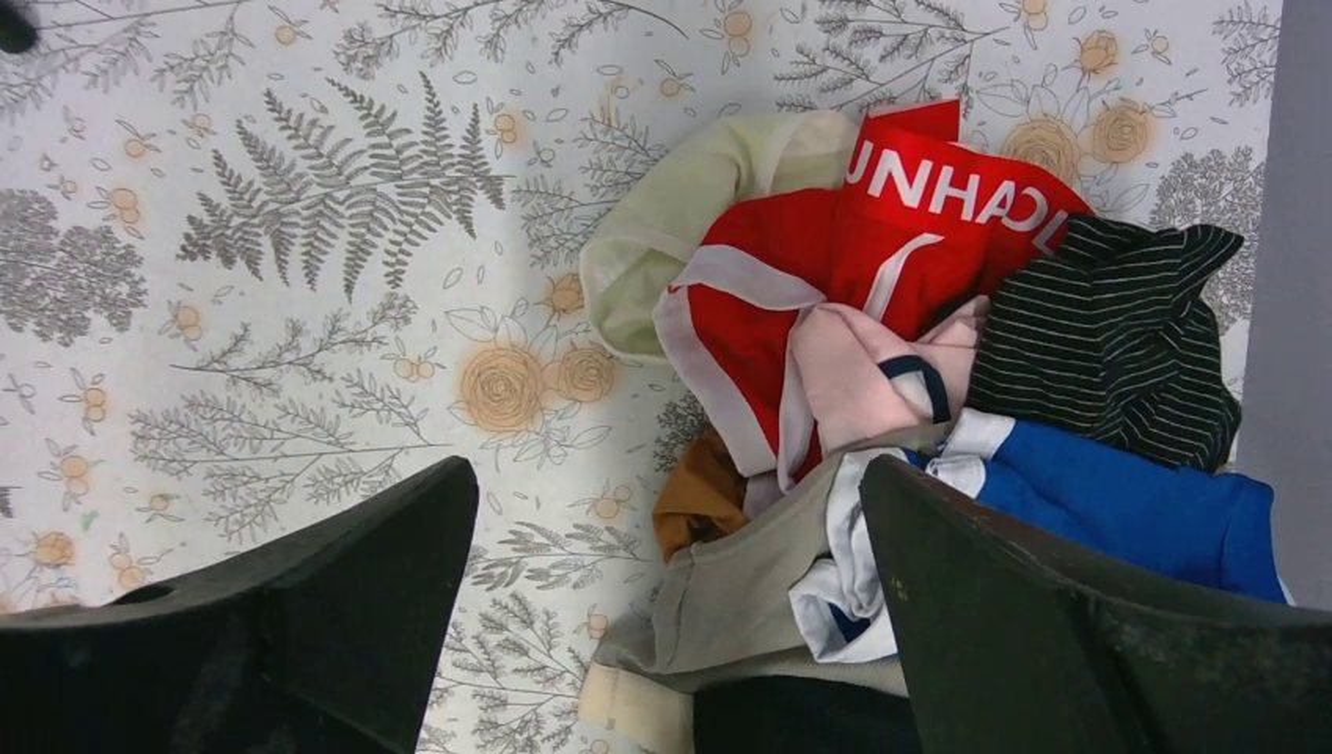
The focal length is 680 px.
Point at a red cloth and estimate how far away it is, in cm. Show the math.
Position in the image: (903, 242)
Opposite edges: (701, 400), (977, 152)
Size in pixels = sqrt((977 - 701)**2 + (400 - 152)**2) = 371 px
Actual size ~ 15.1 cm
Distance = focal length * actual size / size in pixels = 680 * 15.1 / 371 = 27.7 cm
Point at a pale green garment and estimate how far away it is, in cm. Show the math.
Position in the image: (761, 156)
Opposite edges: (594, 327), (809, 112)
Size in pixels = sqrt((809 - 594)**2 + (327 - 112)**2) = 304 px
Actual size ~ 13.8 cm
Distance = focal length * actual size / size in pixels = 680 * 13.8 / 304 = 30.9 cm
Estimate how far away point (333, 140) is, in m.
0.314
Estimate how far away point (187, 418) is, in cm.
32.8
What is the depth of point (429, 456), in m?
0.333
